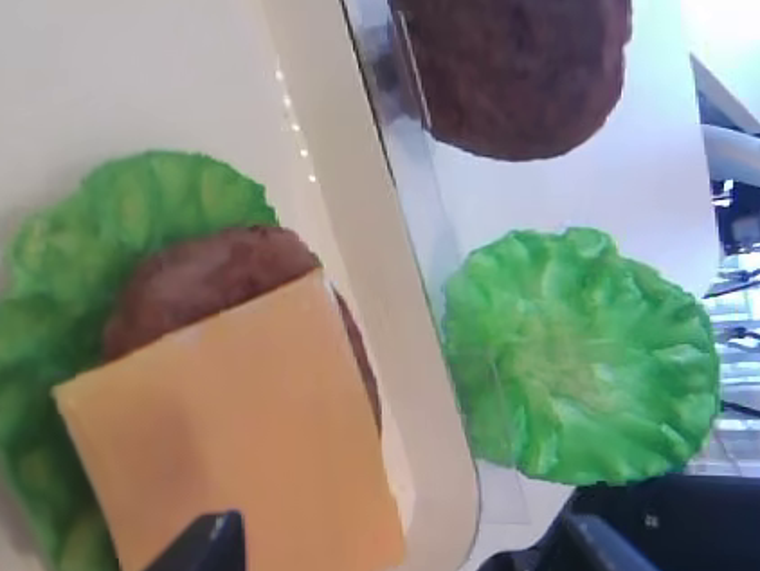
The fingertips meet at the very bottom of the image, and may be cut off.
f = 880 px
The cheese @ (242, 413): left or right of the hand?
Left.
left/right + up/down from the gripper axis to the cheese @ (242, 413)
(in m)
Left 0.037 m, down 0.022 m.
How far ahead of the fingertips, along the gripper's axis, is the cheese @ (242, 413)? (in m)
0.089 m.
